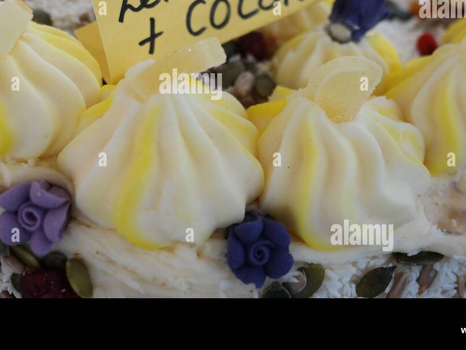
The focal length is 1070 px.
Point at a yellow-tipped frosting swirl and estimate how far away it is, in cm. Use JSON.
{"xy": [164, 155], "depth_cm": 22.9}
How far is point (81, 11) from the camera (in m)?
0.287
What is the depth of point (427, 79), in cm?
25.7
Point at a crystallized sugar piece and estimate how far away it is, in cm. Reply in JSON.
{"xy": [178, 64], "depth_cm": 23.0}
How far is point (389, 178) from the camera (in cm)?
23.7
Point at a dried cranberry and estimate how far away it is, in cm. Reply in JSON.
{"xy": [46, 285], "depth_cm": 23.5}
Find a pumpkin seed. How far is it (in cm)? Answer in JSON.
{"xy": [419, 258], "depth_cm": 24.2}
